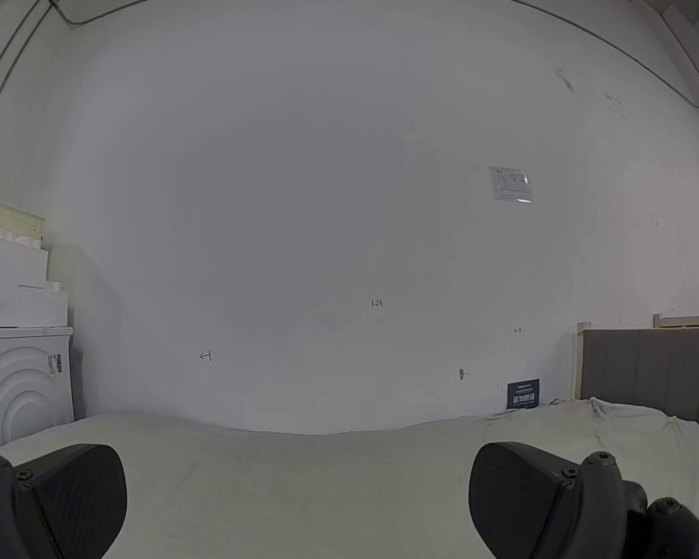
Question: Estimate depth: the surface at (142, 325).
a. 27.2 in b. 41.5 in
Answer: b

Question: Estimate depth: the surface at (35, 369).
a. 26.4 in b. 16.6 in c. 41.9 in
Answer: a

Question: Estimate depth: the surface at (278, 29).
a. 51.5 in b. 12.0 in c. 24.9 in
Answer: a

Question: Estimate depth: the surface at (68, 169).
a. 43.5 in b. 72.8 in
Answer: a

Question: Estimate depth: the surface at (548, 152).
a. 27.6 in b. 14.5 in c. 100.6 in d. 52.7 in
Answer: d

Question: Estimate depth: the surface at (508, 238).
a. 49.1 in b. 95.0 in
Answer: a

